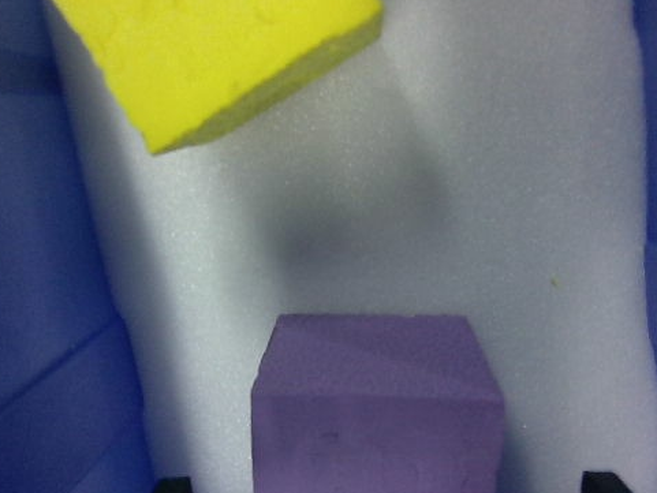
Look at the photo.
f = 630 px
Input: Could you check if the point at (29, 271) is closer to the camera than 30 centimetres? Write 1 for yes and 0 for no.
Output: 1
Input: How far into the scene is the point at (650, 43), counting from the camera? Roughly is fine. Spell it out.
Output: seventeen centimetres
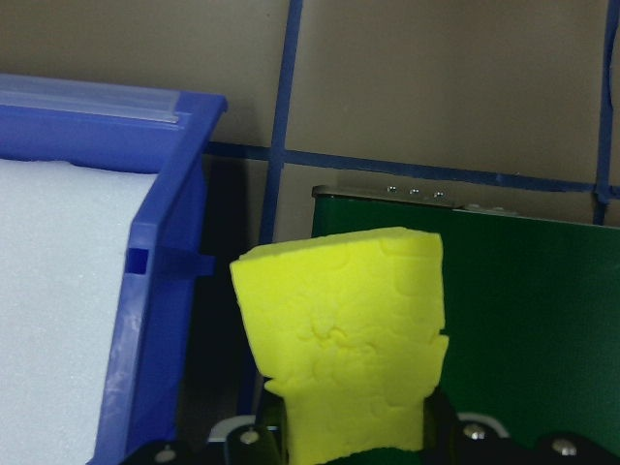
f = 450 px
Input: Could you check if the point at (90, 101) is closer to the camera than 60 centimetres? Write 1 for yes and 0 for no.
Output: 1
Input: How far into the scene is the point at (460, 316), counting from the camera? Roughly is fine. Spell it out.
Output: twenty-four centimetres
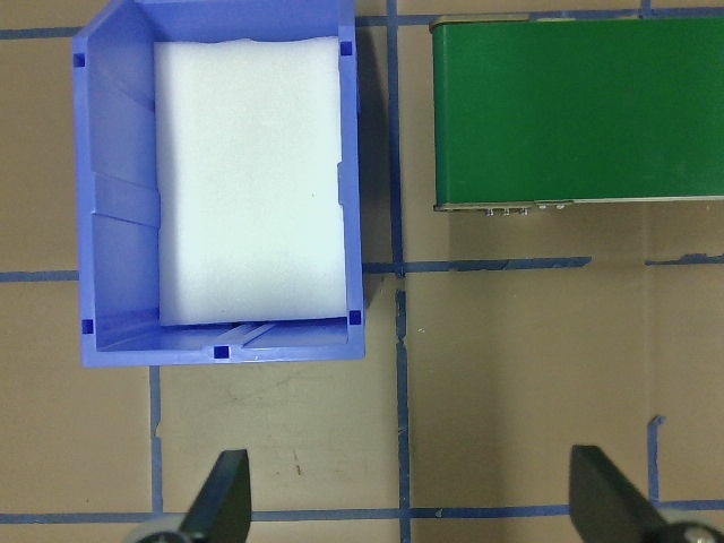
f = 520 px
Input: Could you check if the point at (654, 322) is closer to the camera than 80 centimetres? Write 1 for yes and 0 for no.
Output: 1
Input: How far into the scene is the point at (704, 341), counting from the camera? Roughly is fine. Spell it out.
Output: fifty centimetres
